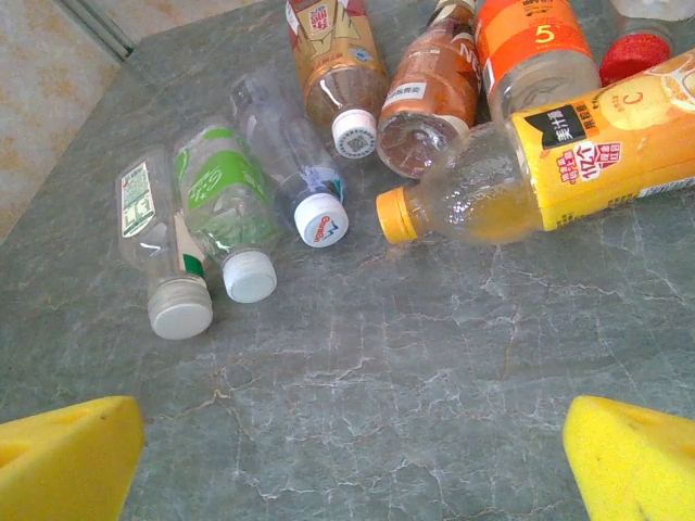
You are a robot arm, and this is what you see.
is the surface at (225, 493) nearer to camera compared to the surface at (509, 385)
No
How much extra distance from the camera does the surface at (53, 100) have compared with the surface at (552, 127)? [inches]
About 18.0 in
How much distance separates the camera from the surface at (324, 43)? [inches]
About 11.9 in
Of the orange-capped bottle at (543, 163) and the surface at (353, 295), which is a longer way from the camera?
The surface at (353, 295)
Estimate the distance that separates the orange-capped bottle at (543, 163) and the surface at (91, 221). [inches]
About 18.0 in
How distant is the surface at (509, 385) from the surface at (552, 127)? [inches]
About 4.9 in
